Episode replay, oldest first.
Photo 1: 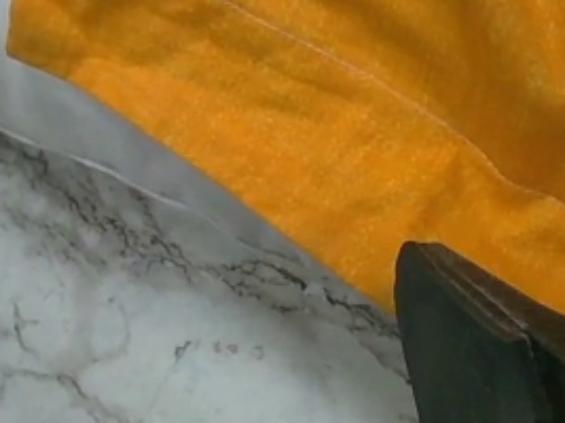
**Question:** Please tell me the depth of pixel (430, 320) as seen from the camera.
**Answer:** I'd estimate 13.3 cm.

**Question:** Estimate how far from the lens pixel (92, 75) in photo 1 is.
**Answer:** 23.4 cm from the camera.

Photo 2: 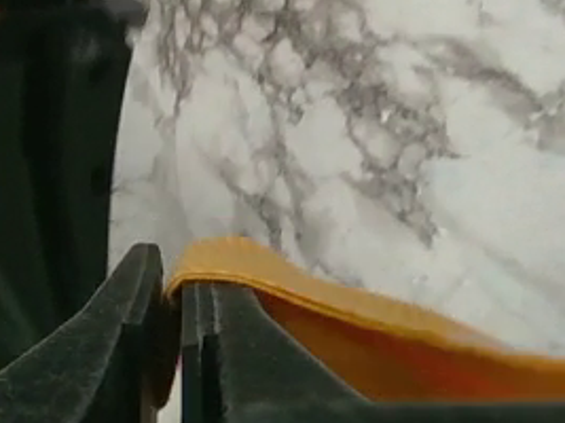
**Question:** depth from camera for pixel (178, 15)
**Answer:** Looks like 60.7 cm.

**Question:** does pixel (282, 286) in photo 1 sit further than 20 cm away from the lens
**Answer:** Yep

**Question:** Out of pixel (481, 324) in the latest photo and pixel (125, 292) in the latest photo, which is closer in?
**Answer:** The nearer one is pixel (125, 292) in the latest photo.

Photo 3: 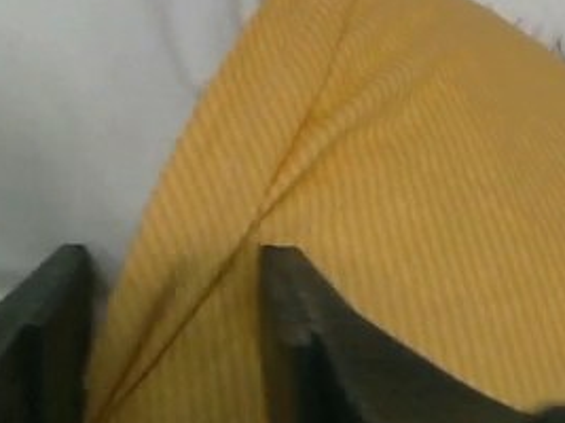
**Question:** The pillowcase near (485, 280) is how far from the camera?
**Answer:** Looks like 16.0 cm.

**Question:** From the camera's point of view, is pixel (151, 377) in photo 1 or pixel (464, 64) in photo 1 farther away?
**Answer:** The more distant is pixel (151, 377) in photo 1.

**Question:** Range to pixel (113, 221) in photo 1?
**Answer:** Estimated at 41.7 cm.

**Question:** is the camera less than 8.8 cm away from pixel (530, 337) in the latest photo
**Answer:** Nope

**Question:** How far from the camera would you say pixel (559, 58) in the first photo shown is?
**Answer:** 17.6 cm or so.

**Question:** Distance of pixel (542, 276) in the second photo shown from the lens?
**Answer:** The depth is 44.1 cm.

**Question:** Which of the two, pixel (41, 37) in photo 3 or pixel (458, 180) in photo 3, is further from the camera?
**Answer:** Pixel (458, 180) in photo 3, I'd say.

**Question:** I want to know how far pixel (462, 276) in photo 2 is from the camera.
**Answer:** Somewhere near 45.5 cm.

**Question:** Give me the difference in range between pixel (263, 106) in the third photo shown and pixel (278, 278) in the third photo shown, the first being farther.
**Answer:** Depth difference is 2.9 cm.

